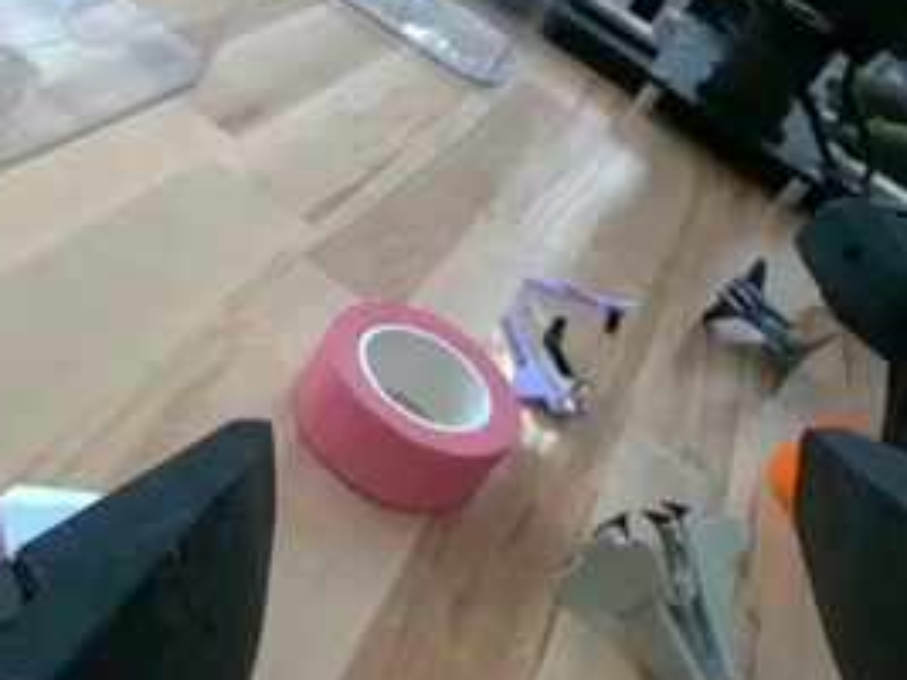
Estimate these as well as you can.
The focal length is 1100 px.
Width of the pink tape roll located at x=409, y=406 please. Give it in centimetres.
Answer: 6.1
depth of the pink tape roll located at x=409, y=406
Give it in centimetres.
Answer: 32.7
